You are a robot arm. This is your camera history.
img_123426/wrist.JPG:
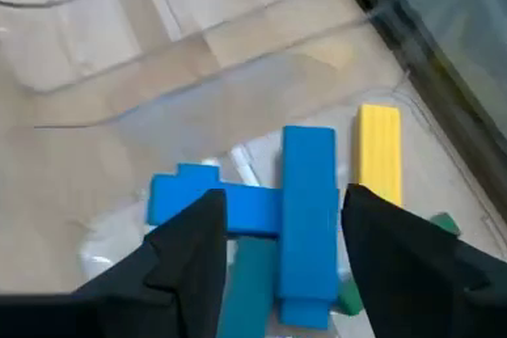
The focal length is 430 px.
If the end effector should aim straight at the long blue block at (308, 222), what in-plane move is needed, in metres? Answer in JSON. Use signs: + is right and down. {"right_m": 0.022, "down_m": 0.068}
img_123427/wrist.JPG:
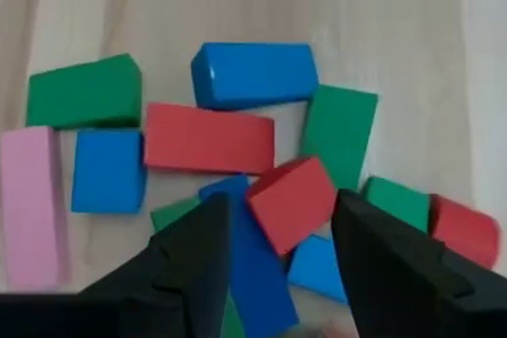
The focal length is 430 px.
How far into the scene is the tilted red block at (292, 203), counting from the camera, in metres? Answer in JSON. {"result_m": 0.187}
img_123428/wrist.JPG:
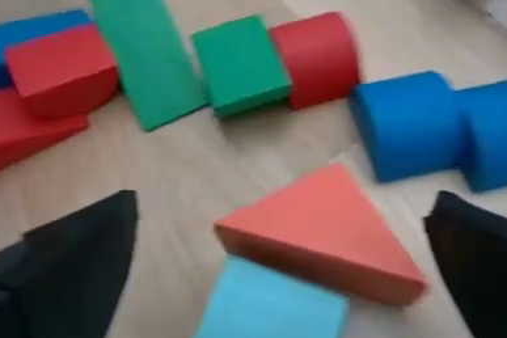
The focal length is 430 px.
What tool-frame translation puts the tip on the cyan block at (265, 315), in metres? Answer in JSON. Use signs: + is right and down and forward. {"right_m": -0.005, "down_m": 0.033, "forward_m": -0.003}
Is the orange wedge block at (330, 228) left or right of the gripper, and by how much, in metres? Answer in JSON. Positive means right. {"right_m": 0.013}
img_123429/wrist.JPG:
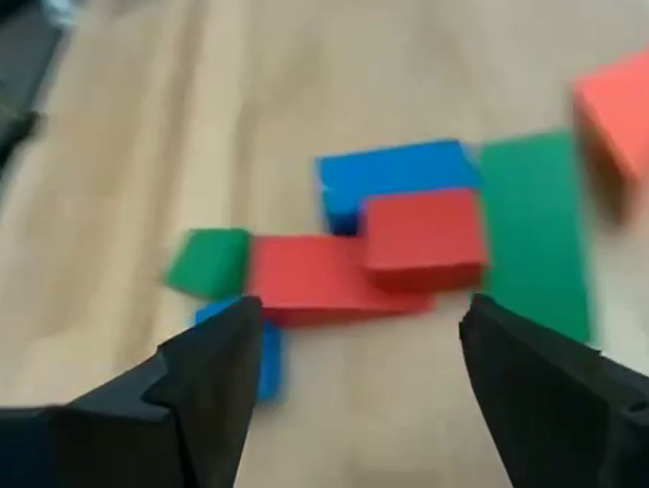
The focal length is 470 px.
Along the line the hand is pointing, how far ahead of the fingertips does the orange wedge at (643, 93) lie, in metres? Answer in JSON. {"result_m": 0.045}
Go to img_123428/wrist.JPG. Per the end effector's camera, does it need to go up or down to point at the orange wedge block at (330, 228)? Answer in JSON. {"result": "down"}
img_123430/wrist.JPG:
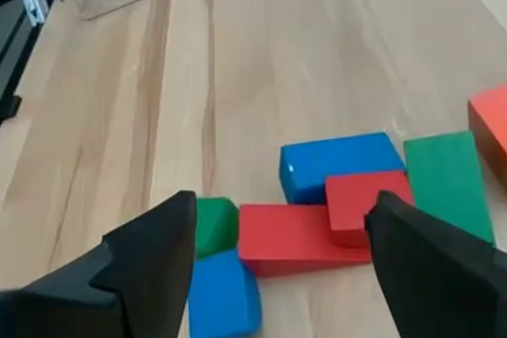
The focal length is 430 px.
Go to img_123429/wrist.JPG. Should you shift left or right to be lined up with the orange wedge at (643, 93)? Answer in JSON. {"result": "right"}
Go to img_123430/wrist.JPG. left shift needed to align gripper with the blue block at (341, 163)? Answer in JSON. {"result": false}
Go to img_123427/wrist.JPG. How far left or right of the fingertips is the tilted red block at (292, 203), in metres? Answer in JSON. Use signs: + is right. {"right_m": 0.010}
